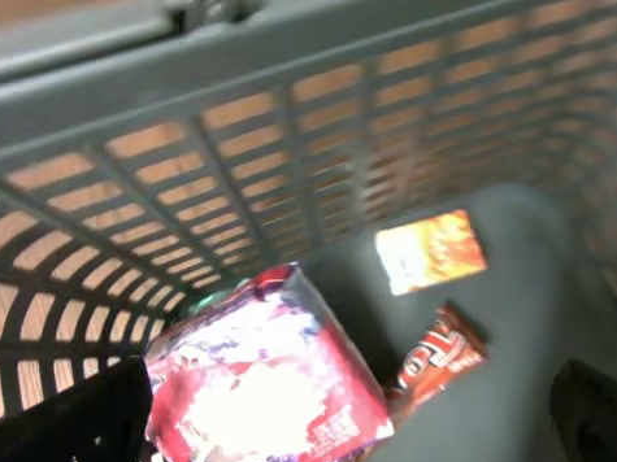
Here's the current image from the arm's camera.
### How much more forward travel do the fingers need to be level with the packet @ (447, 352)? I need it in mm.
The packet @ (447, 352): 172 mm.

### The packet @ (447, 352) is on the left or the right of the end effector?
Should be right.

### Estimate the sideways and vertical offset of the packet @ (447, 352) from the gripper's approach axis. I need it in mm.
It's 74 mm right and 145 mm down.

